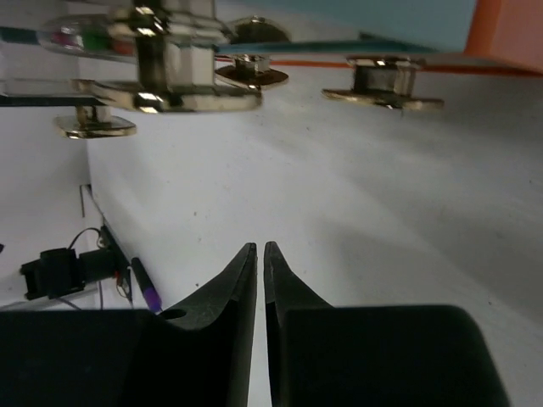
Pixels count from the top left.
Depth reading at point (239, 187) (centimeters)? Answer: 26.7
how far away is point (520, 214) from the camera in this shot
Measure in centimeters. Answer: 12.1
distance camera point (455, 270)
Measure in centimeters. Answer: 14.3
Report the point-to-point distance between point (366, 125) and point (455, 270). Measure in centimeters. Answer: 7.8
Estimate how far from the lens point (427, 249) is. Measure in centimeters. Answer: 15.1
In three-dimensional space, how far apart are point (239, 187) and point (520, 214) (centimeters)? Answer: 18.8
